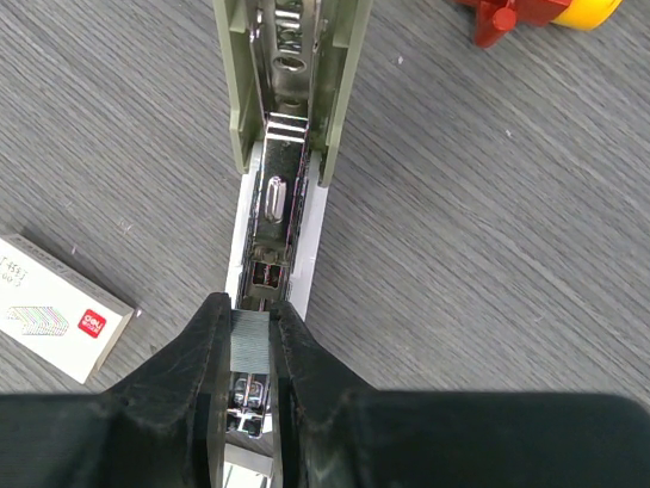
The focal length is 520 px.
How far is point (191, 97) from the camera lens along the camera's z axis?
18.2 centimetres

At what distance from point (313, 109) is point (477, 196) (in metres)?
0.088

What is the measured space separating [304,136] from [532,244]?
0.104 metres

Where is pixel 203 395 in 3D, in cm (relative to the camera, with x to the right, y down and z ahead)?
(-1.9, 2.3, 7.8)

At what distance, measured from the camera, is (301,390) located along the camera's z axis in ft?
0.264

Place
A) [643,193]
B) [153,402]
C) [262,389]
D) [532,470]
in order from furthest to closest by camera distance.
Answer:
[643,193], [262,389], [153,402], [532,470]

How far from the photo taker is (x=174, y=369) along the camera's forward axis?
0.088m

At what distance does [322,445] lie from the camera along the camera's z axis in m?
0.045

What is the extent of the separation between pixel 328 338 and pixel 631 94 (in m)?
0.131

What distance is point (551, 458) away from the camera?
3.3cm

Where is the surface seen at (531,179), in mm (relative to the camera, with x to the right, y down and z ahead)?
(70, -22, 188)

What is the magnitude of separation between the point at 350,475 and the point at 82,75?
0.610 ft

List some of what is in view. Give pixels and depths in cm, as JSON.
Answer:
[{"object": "staples", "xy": [252, 345], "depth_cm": 15.7}, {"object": "small white box", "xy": [48, 309], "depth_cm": 17.2}, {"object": "stapler", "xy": [293, 72], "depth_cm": 11.0}]

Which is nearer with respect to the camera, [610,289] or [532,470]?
[532,470]

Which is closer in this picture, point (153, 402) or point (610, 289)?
point (153, 402)

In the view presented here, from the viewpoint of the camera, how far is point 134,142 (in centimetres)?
18.3

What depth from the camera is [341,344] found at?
0.630 feet

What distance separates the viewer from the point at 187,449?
59 mm
